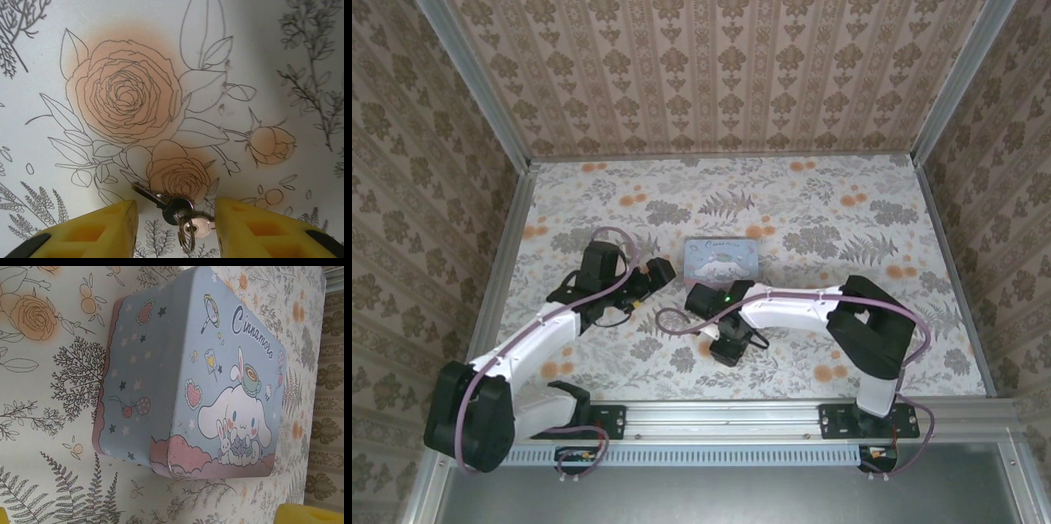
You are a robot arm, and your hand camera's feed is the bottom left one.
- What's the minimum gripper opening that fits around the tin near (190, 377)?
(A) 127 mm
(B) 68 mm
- A
